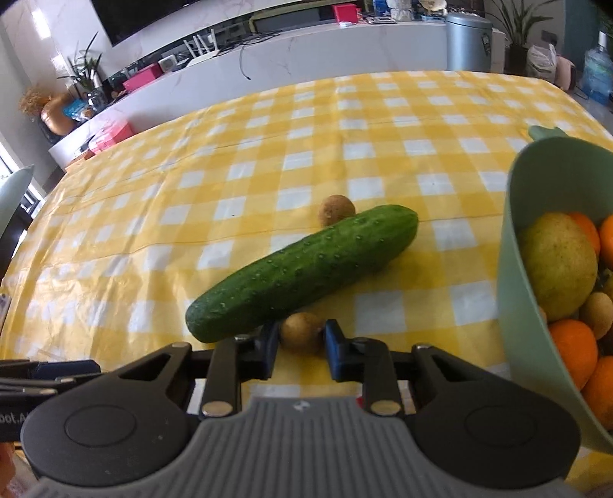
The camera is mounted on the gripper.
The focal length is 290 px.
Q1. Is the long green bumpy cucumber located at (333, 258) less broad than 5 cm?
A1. yes

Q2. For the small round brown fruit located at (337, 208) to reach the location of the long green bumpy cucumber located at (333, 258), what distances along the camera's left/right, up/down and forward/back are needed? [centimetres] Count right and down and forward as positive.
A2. -0.8, 3.5, -4.1

